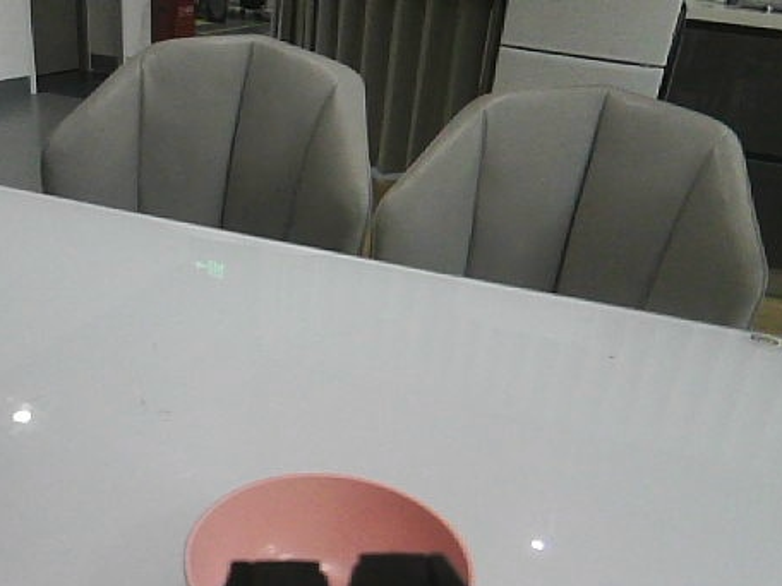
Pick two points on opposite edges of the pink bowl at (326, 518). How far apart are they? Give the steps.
Real span ≈ 13.4 cm
Edge pixels: (187, 546), (461, 542)
Apparent span = √((461 - 187)² + (546 - 542)²) = 274 px
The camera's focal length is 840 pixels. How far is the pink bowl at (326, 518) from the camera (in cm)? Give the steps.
Depth = focal length · real span / apparent span = 840 · 13.4 / 274 = 41.1 cm
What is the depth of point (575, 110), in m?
1.11
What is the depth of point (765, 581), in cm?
49.7
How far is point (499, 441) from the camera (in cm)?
61.1
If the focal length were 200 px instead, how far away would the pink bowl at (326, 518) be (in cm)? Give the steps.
Depth = focal length · real span / apparent span = 200 · 13.4 / 274 = 9.8 cm
